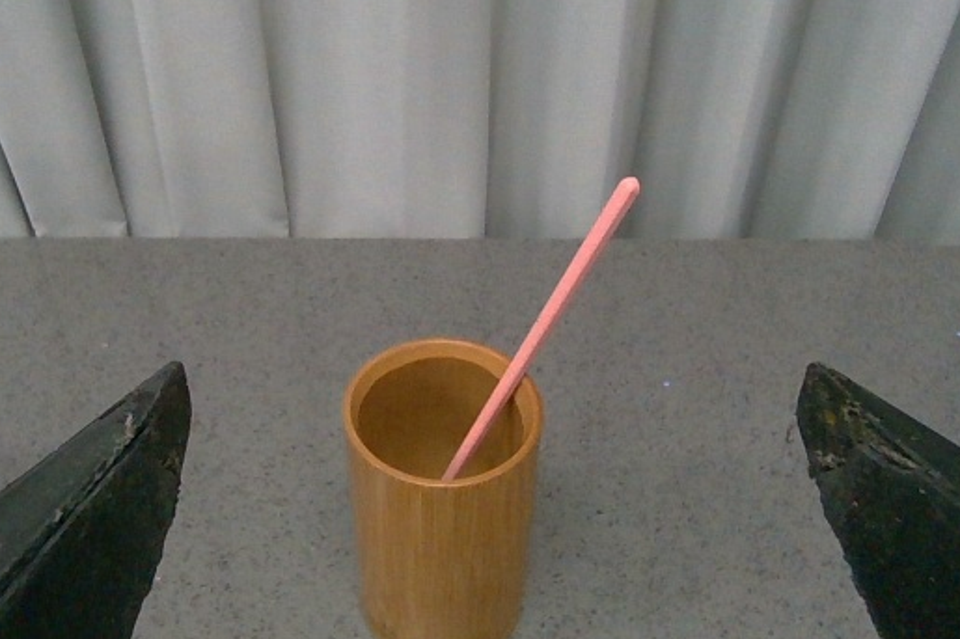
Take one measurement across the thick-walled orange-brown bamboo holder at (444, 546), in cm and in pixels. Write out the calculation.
Physical size ≈ 7.2 cm
Opposite edges: (353, 496), (534, 496)
Apparent size = 534 - 353 = 181 px
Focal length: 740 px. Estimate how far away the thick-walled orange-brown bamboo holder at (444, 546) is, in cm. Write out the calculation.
Depth = focal length * physical size / apparent size = 740 * 7.2 / 181 = 29.4 cm
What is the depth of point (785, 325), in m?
0.54
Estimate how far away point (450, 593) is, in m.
0.30
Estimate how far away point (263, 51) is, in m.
0.56
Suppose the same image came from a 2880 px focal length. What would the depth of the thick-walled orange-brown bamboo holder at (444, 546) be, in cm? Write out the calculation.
Depth = focal length * physical size / apparent size = 2880 * 7.2 / 181 = 114.6 cm
